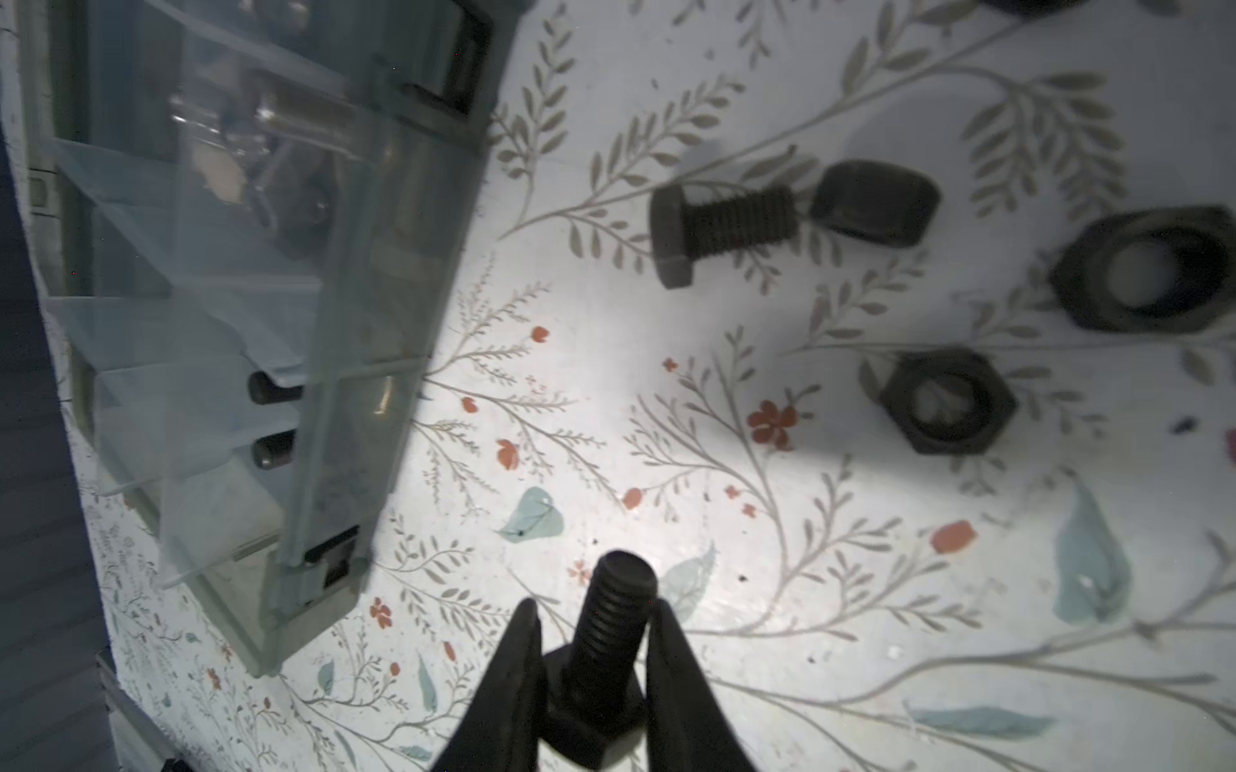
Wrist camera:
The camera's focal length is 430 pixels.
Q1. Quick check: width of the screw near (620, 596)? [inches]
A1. 0.5 inches

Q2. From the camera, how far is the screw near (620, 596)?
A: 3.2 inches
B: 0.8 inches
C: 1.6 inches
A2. A

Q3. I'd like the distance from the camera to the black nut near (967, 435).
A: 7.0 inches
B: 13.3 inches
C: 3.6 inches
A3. C

